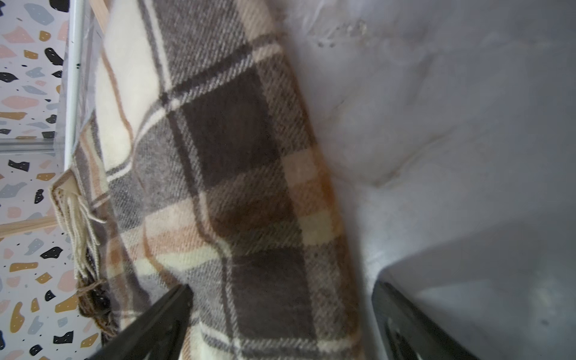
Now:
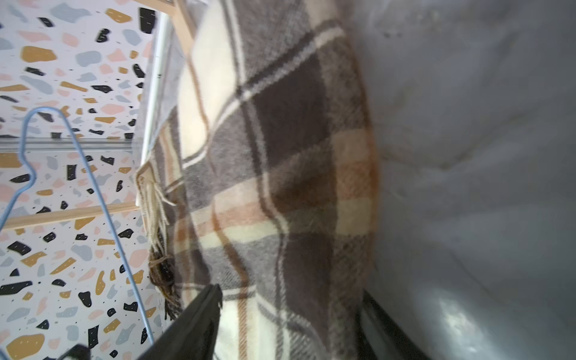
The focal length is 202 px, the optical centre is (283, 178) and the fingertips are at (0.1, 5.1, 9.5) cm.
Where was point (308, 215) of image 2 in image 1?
[254, 236]
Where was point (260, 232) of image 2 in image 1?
[198, 258]
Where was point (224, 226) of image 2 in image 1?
[156, 253]
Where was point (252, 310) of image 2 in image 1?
[197, 339]
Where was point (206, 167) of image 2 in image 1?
[134, 181]
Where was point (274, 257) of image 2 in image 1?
[218, 284]
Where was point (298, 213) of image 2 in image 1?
[242, 235]
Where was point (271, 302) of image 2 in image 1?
[221, 331]
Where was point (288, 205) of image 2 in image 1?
[228, 230]
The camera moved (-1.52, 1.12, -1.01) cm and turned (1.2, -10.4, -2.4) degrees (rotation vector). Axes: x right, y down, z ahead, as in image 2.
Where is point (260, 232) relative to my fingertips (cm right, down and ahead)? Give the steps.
Same point in image 1: (198, 258)
Lens distortion: small
With the camera's turn undone = (198, 258) rotated by (-1.2, 10.4, 2.4) degrees = (235, 255)
Disparity in x = 235 - 260 = -25 px
Pixels from centre = 235 - 283 = -48 px
Depth = (focal length · move right - pixels from centre · move ahead) / disparity = (202 · (-1.52) - (-48) · (-1.01)) / (-25) = (-307.04 - 48.48) / (-25) = -355.52 / (-25) = 14.2 cm
Right of the camera ≈ -1.6 cm
Down from the camera ≈ 3.5 cm
Offset = (right, down, depth) - fingertips = (-1.6, 3.5, 14.2) - (0.1, 5.1, 9.5) = (-1.7, -1.6, 4.7) cm
Would closing now pinch that exact spot? no
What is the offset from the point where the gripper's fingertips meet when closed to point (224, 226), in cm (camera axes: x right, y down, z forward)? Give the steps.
Same point in image 1: (156, 253)
Lens distortion: small
With the camera's turn undone = (156, 253) rotated by (-1.2, 10.4, 2.4) degrees = (199, 247)
Disparity in x = 199 - 224 = -25 px
Pixels from centre = 199 - 283 = -84 px
Depth = (focal length · move right - pixels from centre · move ahead) / disparity = (202 · (-1.52) - (-84) · (-1.01)) / (-25) = (-307.04 - 84.84) / (-25) = -391.88 / (-25) = 15.7 cm
Right of the camera ≈ -4.6 cm
Down from the camera ≈ 3.5 cm
Offset = (right, down, depth) - fingertips = (-4.6, 3.5, 15.7) - (0.1, 5.1, 9.5) = (-4.7, -1.6, 6.2) cm
Would closing now pinch that exact spot? no
